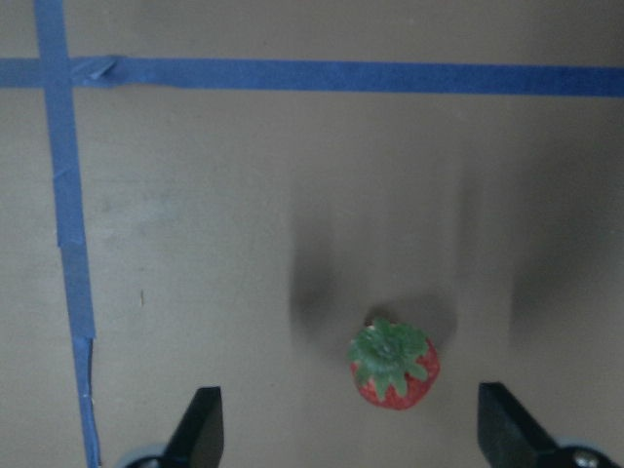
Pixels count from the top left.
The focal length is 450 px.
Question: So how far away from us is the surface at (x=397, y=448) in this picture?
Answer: 0.197 m

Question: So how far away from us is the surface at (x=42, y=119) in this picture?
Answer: 0.163 m

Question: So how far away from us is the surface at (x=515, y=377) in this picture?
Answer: 0.188 m

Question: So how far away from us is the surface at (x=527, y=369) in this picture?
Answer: 0.187 m

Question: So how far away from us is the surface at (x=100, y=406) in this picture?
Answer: 0.192 m

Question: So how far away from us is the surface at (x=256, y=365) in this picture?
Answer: 0.187 m

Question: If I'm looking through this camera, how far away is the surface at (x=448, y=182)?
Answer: 0.168 m

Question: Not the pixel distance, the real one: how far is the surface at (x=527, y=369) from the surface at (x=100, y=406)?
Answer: 0.180 m

